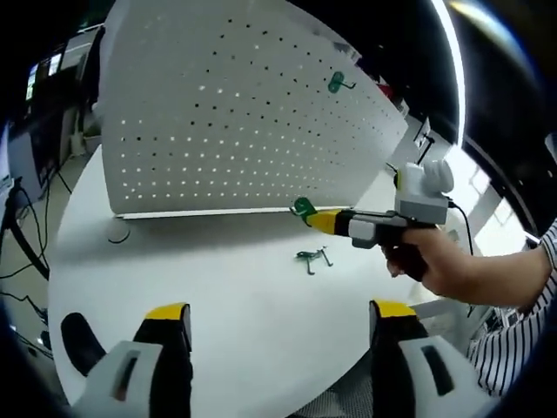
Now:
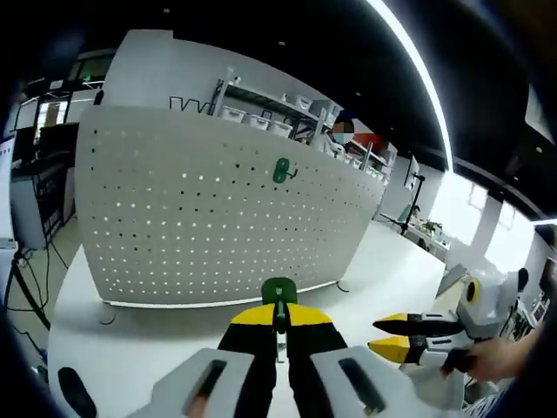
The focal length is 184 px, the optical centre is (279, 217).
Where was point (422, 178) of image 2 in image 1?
[432, 141]
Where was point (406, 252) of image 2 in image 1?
hidden
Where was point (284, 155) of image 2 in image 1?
[341, 69]
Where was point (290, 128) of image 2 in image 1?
hidden
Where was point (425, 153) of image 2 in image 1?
[437, 121]
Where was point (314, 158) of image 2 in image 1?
[363, 80]
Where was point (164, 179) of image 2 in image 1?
[227, 63]
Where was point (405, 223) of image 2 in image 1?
hidden
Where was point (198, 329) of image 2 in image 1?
[228, 236]
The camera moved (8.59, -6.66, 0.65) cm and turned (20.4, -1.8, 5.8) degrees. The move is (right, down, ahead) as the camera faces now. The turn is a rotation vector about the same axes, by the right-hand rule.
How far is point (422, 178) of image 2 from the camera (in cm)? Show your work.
Same point in image 1: (432, 141)
Lens distortion: too large to triangulate
Depth ≈ 160.7 cm
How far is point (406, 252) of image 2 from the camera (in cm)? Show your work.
Same point in image 1: hidden, so can't triangulate
Depth ≈ 114.8 cm
